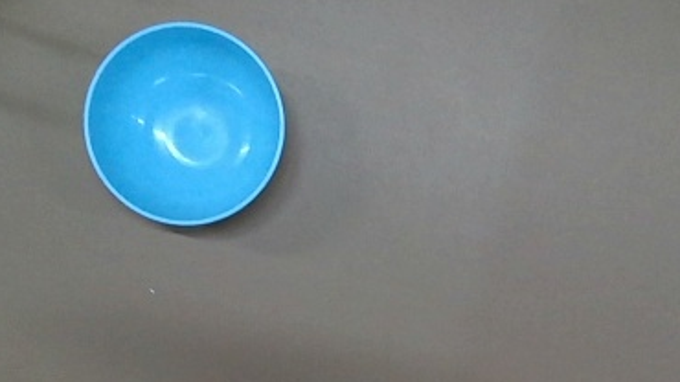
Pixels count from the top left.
<question>For a two-finger grasp, how wide is the blue bowl?</question>
<answer>5.3 inches.</answer>
